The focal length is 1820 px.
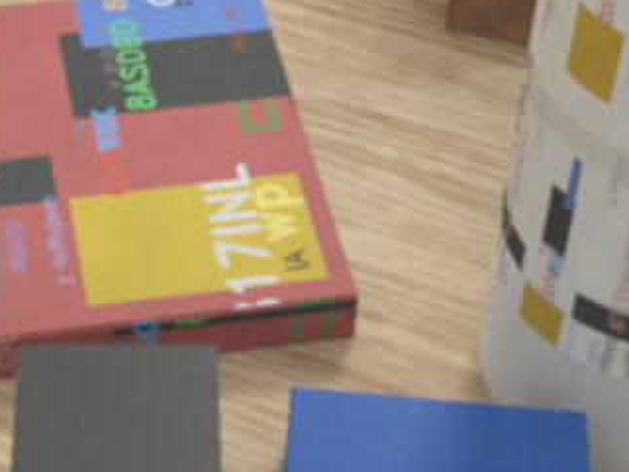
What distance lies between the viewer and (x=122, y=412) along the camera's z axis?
454 millimetres

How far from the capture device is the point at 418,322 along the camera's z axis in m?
0.552

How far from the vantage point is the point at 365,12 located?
25.83 inches

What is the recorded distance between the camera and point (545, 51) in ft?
1.475

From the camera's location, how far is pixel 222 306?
527mm

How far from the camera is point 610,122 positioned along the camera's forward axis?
1.431 feet

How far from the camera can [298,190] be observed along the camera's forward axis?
56.3 centimetres

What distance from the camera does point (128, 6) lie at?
2.043ft
